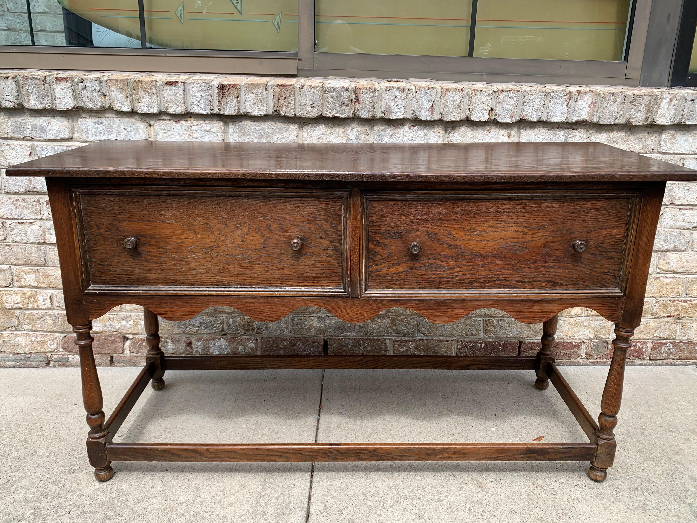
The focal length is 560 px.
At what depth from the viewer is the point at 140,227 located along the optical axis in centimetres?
173

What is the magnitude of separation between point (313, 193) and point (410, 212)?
30cm

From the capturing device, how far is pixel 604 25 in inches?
101

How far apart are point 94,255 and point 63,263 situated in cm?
10

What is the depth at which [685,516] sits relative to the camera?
5.98 feet

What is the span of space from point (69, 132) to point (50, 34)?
47 centimetres

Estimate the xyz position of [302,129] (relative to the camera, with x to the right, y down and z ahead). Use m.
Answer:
(-0.20, -0.58, 2.46)

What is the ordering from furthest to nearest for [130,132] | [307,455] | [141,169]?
[130,132] > [307,455] > [141,169]

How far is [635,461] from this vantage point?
2087 mm

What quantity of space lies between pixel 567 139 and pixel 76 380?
251 cm

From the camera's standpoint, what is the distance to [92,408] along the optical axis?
1.94 meters

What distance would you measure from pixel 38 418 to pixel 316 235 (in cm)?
151

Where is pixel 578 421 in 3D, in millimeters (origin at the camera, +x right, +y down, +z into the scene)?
(886, 616, 2153)

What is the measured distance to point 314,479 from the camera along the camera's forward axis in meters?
2.00

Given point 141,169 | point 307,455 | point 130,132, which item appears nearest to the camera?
point 141,169

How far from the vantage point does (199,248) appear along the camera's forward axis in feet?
5.73

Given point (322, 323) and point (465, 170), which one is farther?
point (322, 323)

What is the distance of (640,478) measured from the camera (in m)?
2.00

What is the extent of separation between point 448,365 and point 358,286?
93 centimetres

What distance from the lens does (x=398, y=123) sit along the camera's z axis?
2.46 meters

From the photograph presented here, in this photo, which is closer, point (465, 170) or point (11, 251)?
point (465, 170)

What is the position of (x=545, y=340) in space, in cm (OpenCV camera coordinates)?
(88, 35, 250)

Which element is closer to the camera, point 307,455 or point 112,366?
point 307,455
